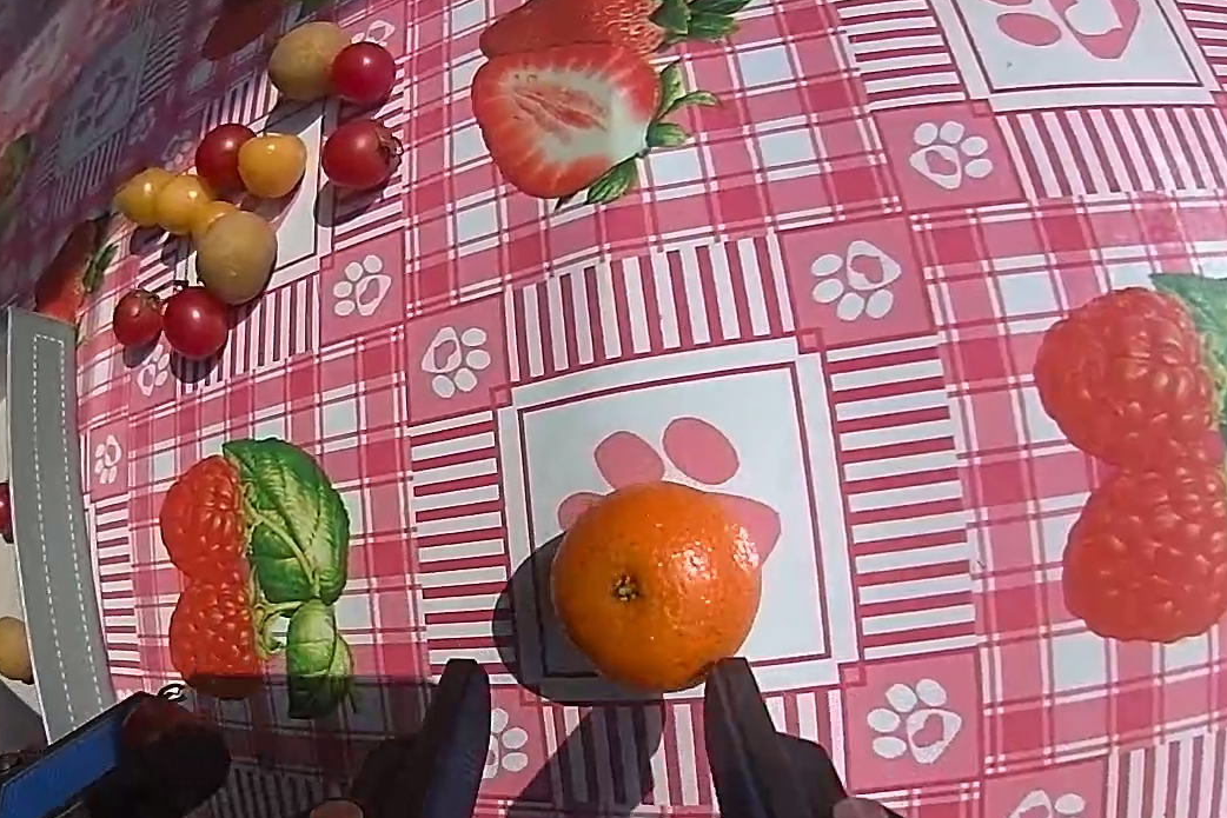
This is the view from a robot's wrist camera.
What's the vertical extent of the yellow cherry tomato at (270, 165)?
1.9 cm.
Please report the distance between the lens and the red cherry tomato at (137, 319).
21.0 cm.
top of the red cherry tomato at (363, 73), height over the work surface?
1.7 cm.
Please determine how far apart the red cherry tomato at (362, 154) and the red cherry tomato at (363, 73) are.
3.2 cm.
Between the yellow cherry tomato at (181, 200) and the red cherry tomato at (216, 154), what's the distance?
2.1 cm.
